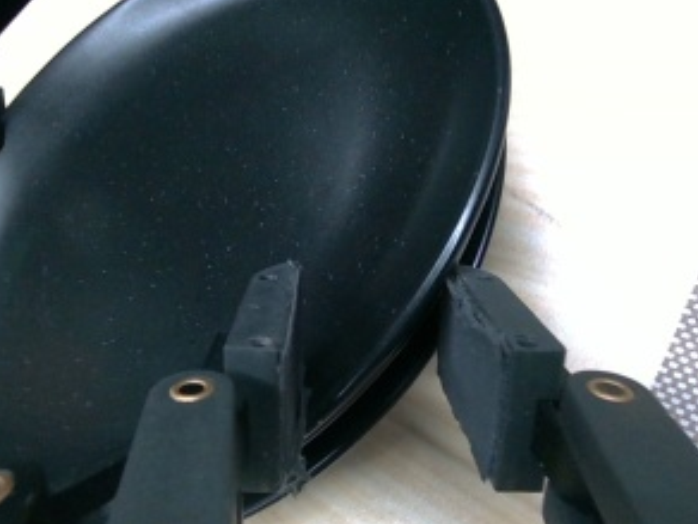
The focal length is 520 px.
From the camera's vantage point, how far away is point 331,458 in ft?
0.312

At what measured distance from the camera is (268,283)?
0.093m

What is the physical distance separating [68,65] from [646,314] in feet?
0.764

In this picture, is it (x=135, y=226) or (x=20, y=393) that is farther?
(x=135, y=226)

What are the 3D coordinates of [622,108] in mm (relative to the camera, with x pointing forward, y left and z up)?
(157, -81, 45)

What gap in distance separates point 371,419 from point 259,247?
8.9 centimetres

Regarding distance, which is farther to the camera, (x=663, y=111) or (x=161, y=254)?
(x=161, y=254)

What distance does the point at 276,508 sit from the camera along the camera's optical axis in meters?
0.138

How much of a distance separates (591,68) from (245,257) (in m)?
0.127

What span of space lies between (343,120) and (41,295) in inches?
5.07

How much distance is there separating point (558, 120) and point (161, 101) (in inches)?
6.03

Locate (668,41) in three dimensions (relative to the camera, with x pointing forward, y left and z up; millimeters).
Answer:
(163, -97, 67)

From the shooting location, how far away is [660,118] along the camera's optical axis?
0.151m

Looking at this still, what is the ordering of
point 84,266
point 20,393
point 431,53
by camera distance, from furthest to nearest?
1. point 84,266
2. point 20,393
3. point 431,53

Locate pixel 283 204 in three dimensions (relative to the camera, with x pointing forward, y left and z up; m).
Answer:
(0.175, 0.022, 0.019)

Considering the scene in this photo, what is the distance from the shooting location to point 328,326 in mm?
118

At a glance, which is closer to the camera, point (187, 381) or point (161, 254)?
point (187, 381)

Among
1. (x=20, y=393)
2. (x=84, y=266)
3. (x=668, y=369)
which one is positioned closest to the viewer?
(x=668, y=369)

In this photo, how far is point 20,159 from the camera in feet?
0.687

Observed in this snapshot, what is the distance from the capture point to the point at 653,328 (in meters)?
0.125

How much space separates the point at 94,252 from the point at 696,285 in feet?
0.631

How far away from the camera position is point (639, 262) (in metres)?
0.134

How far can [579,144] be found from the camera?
15.7cm
